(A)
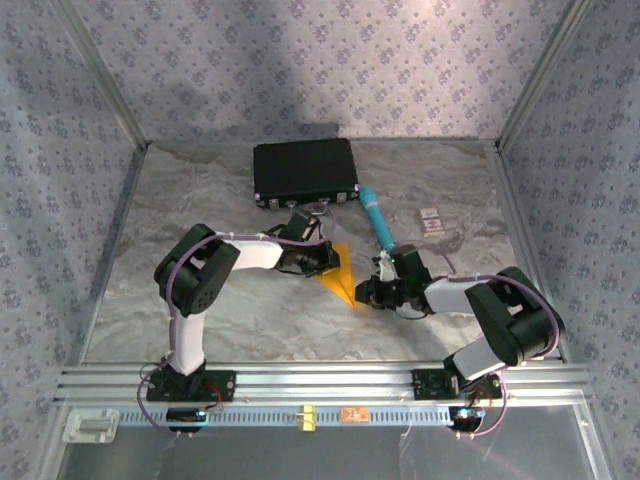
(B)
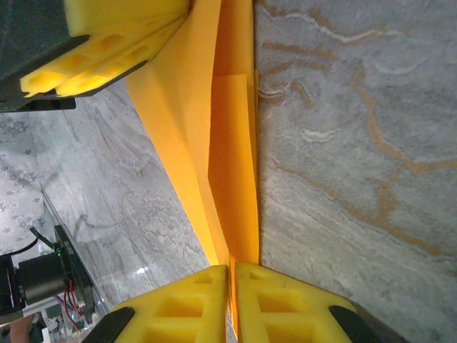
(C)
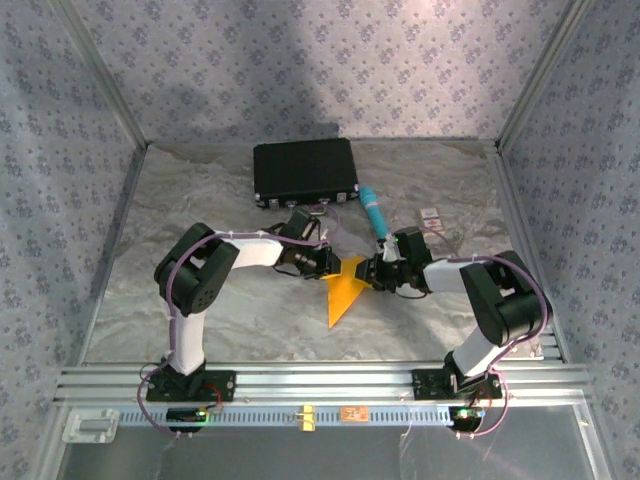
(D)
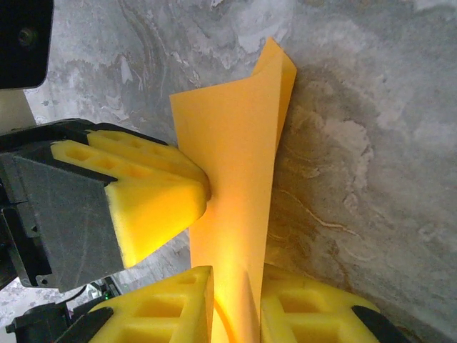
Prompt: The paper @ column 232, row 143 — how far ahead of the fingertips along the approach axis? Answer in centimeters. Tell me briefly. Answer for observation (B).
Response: Around 1.5 cm to go.

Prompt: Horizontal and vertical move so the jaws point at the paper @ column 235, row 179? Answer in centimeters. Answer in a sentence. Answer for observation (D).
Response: Shift 0.1 cm right and 2.6 cm up.

